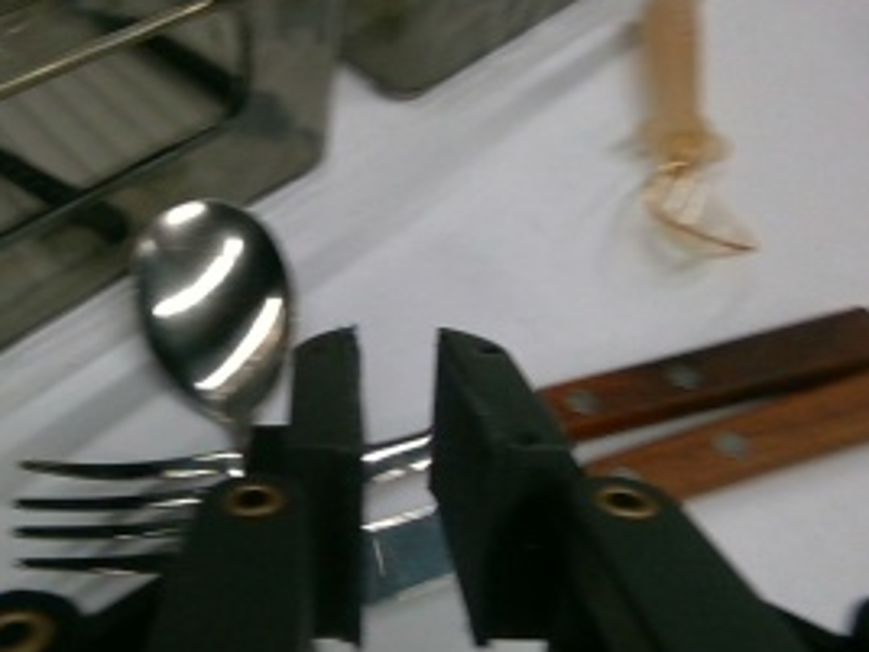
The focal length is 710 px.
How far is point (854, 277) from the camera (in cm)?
19.6
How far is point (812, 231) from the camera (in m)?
0.20
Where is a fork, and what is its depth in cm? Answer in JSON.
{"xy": [799, 355], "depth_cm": 16.7}
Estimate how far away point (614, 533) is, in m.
0.06
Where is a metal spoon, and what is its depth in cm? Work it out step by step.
Location: (205, 257)
Opposite edges: (212, 202), (212, 416)
Size in the image = 416 - 202 = 214 px
Actual size ≈ 5.0 cm
Distance from the camera = focal length * actual size / size in the image = 710 * 5.0 / 214 = 16.6 cm
